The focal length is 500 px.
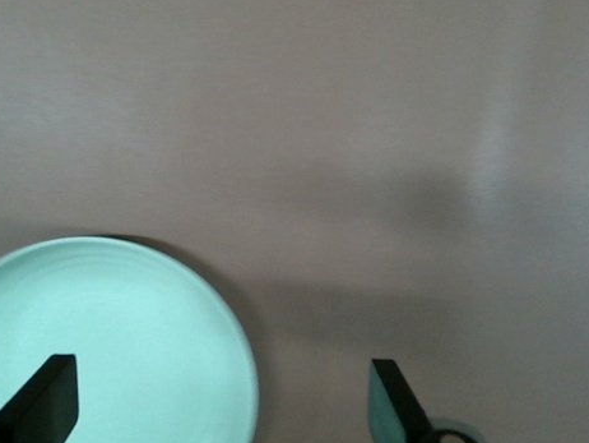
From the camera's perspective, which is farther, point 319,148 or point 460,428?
point 319,148

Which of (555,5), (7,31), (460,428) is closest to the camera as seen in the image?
(460,428)

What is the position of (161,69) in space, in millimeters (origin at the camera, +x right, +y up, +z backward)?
(-83, 95, -299)

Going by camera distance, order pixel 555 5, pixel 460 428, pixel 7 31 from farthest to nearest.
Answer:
pixel 555 5 > pixel 7 31 > pixel 460 428

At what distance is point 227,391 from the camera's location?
31.6 centimetres

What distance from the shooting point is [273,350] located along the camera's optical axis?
1.088ft

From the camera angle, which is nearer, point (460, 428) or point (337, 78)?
point (460, 428)

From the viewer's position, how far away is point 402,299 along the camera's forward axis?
33.8 centimetres

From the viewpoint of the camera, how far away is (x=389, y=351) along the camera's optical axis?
34.2 cm

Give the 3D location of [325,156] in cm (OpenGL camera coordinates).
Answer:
(2.0, 4.2, -31.9)

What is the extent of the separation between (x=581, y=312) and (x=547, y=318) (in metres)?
0.025

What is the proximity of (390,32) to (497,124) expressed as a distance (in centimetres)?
9.3

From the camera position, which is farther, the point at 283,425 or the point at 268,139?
the point at 283,425

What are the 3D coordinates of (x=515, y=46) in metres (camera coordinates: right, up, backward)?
(0.143, 0.114, -0.325)

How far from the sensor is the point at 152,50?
297mm

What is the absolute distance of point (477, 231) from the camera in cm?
33.8

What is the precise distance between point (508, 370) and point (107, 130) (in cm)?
31.2

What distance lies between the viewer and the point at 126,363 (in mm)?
316

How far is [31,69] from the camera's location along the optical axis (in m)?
0.289

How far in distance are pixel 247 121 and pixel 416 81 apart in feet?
0.366

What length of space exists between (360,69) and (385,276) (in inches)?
5.33

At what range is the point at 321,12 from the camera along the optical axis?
307mm

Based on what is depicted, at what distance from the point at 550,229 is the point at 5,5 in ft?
1.243
